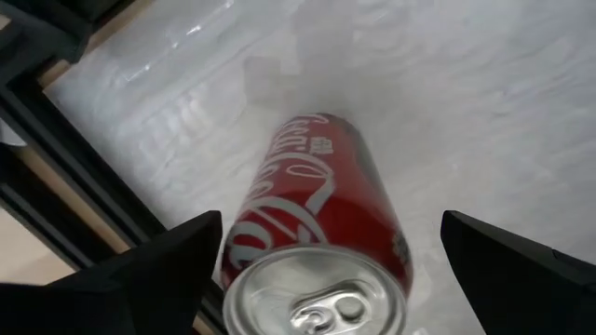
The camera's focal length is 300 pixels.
<question>Tearing strips off a print of this image starting at its top, which of the silver-and-red can located at (318, 263) or the red can located at (318, 201) is torn away first?</question>
<answer>The red can.</answer>
<question>If objects were handed over in order from the top of the image to the bottom, which of the red can located at (318, 201) or the silver-and-red can located at (318, 263) would be handed over last?</question>
<answer>The silver-and-red can.</answer>
